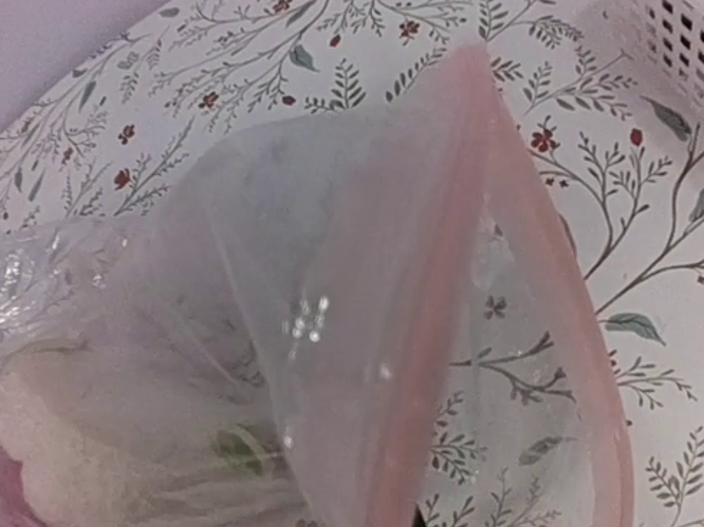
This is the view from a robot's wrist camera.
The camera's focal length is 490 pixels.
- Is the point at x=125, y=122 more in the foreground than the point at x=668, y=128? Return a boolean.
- False
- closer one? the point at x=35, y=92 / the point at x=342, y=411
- The point at x=342, y=411
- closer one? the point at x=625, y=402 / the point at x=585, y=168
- The point at x=625, y=402
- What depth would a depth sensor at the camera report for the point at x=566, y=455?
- 175mm
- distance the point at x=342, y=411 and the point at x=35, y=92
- 448mm
